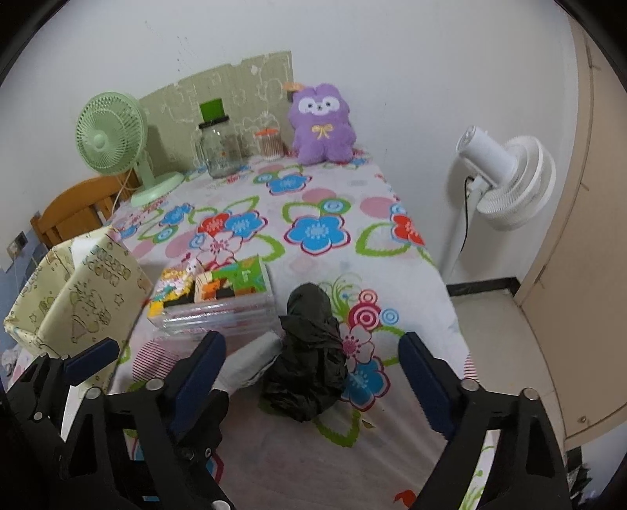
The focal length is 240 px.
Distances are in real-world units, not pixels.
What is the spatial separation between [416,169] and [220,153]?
0.54m

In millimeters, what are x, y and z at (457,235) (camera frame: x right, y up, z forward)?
(450, 104, 645)

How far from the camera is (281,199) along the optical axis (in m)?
0.38

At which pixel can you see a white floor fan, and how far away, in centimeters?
(506,177), 41.6 centimeters

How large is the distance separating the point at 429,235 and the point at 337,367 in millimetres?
781

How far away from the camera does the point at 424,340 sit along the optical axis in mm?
177

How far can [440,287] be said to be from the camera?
0.700 feet

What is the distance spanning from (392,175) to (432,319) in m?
0.57

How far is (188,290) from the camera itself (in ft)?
0.71

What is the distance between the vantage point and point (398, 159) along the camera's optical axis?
2.004 ft

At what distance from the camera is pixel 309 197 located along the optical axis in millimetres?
370

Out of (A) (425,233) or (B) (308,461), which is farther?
(A) (425,233)

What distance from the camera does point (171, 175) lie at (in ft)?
1.83

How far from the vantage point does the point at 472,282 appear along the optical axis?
97.9cm

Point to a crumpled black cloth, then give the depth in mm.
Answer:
(310, 365), 145 mm

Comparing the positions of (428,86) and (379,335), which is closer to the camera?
(379,335)

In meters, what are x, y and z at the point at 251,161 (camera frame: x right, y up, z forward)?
(-0.154, 0.276, 0.568)

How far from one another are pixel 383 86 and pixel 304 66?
0.21m
